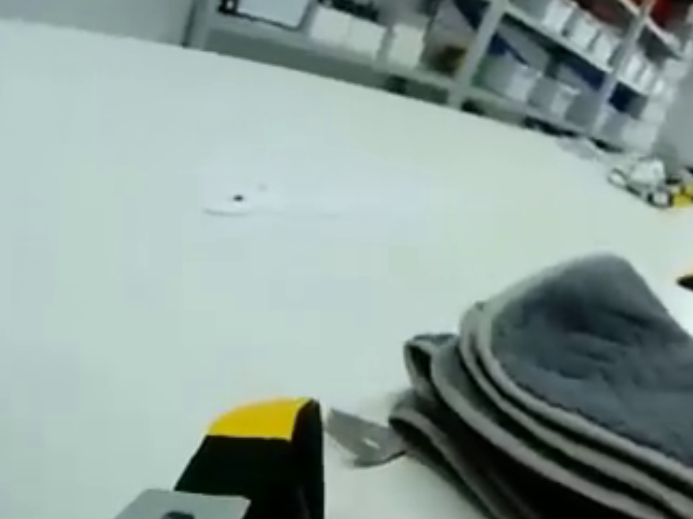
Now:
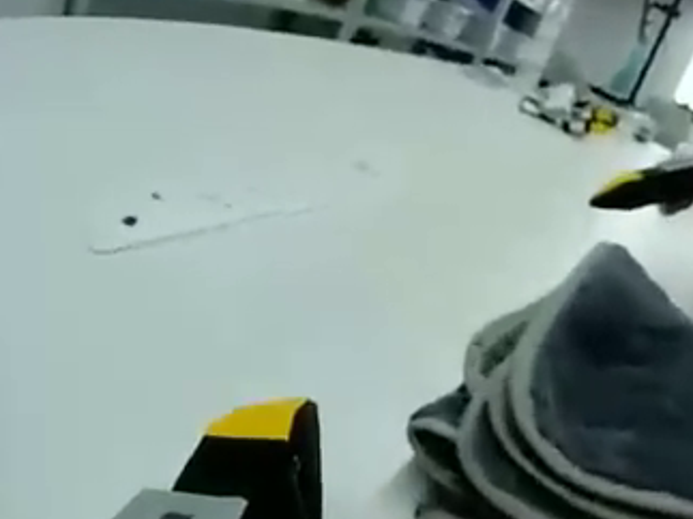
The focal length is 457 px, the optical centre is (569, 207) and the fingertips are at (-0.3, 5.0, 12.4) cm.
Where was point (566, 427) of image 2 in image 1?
[519, 360]
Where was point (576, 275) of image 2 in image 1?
[567, 262]
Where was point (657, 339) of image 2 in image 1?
[627, 323]
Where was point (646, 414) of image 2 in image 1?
[597, 374]
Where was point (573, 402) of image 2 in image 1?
[536, 349]
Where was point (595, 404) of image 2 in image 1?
[556, 355]
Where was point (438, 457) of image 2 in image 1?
[421, 372]
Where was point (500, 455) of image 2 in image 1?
[463, 370]
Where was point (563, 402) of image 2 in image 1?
[526, 347]
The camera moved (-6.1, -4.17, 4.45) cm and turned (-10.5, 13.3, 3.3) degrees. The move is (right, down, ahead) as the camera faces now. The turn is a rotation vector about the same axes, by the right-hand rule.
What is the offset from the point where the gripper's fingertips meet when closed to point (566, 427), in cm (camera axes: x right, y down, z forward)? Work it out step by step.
Same point in image 1: (519, 360)
Lens distortion: significant, but it mostly cancels in the depth
With the camera's turn undone = (519, 360) rotated by (10.5, -13.3, -3.3) degrees = (418, 282)
Shift in x = 418 - 566 = -148 px
Pixels from centre = 418 - 569 = -151 px
Depth = (focal length · move right - pixels from centre · move ahead) / shift = (457 · (-6.1) - (-151) · 4.45) / (-148) = (-2787.7 - (-671.95)) / (-148) = -2115.75 / (-148) = 14.3 cm
Right of the camera ≈ -0.1 cm
Down from the camera ≈ 7.5 cm
Offset = (right, down, depth) - fingertips = (-0.1, 7.5, 14.3) - (-0.3, 5.0, 12.4) = (0.2, 2.5, 1.9) cm
Between the fingers? no
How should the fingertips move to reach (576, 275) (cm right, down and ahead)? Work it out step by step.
Same point in image 1: (567, 262)
Lens distortion: small
With the camera's turn undone = (567, 262) rotated by (10.5, -13.3, -3.3) degrees = (460, 181)
Shift in x = 460 - 576 = -116 px
Pixels from centre = 460 - 569 = -109 px
Depth = (focal length · move right - pixels from centre · move ahead) / shift = (457 · (-6.1) - (-109) · 4.45) / (-116) = (-2787.7 - (-485.05)) / (-116) = -2302.65 / (-116) = 19.9 cm
Right of the camera = (x - centre x) · depth / focal length = (576 - 569) · 19.9 / 457 = 0.3 cm
Down from the camera = (y - centre y) · depth / focal length = (275 - 207) · 19.9 / 457 = 3.0 cm
Offset = (right, down, depth) - fingertips = (0.3, 3.0, 19.9) - (-0.3, 5.0, 12.4) = (0.6, -2.0, 7.5) cm
Between the fingers? no
